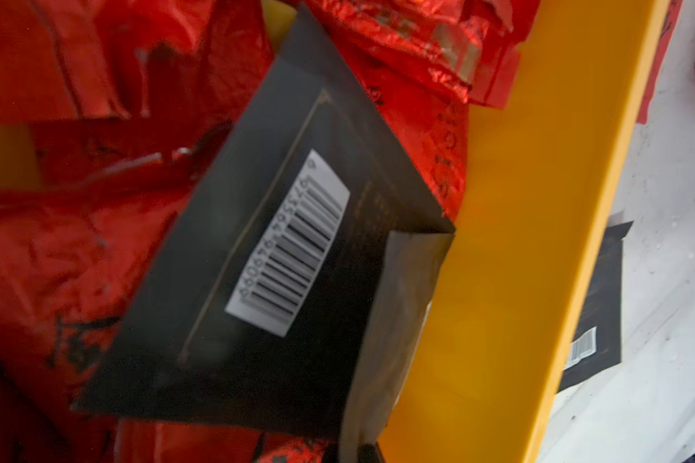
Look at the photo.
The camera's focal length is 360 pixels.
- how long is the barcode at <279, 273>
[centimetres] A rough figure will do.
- 4 centimetres
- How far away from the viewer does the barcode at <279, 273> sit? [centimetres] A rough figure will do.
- 8 centimetres
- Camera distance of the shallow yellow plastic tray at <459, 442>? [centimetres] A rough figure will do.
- 12 centimetres
